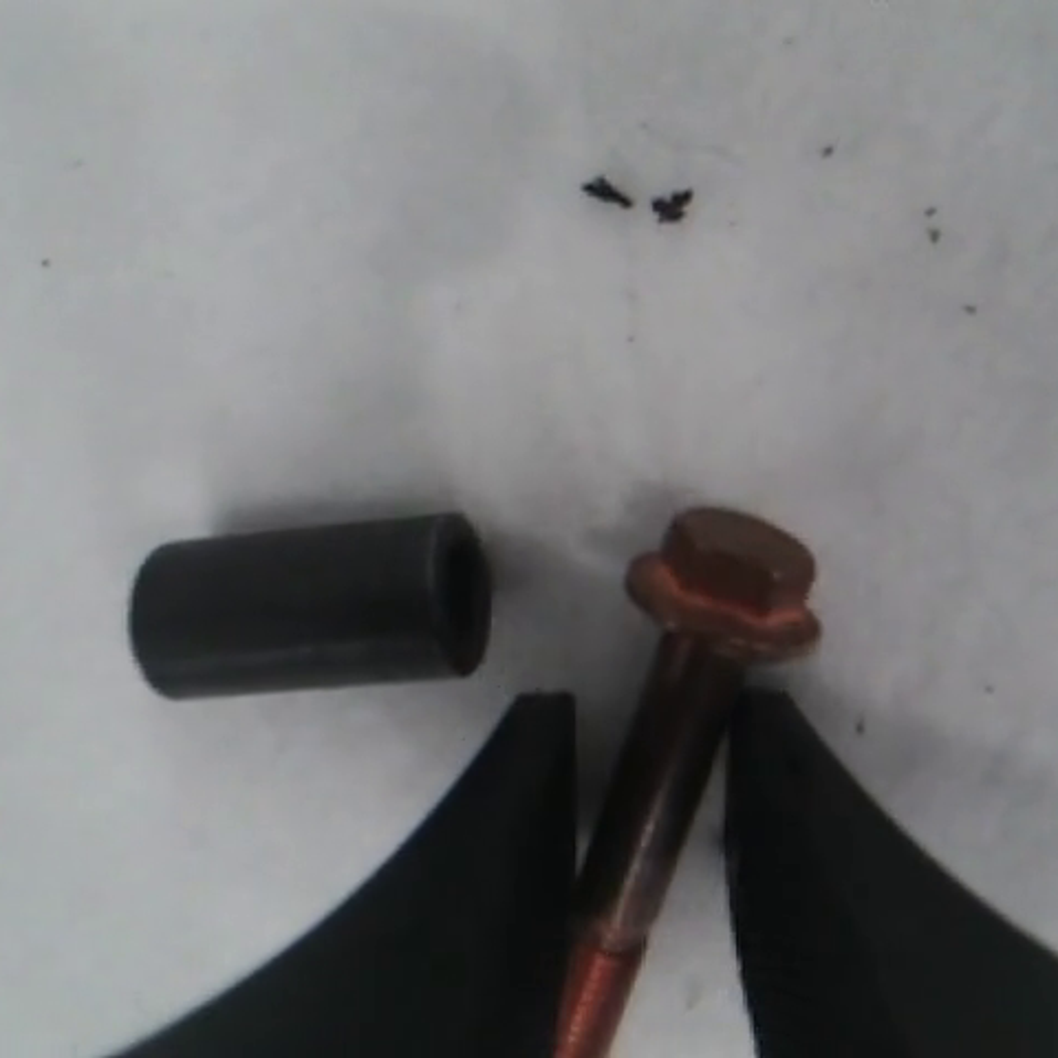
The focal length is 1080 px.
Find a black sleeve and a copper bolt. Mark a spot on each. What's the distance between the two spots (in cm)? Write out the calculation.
Black sleeve: pixel (309, 605), depth: about 10.7 cm
Copper bolt: pixel (677, 706), depth: about 10.5 cm
Difference in the image plane: about 3.7 cm
Depth difference = 10.7 - 10.5 = 0.2 cm
Distance = sqrt(difference in the image plane^2 + depth difference^2) = sqrt(3.7^2 + 0.2^2) = 3.7 cm
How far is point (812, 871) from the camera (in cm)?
8.2
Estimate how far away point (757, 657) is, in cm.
10.4
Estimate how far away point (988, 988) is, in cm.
6.6
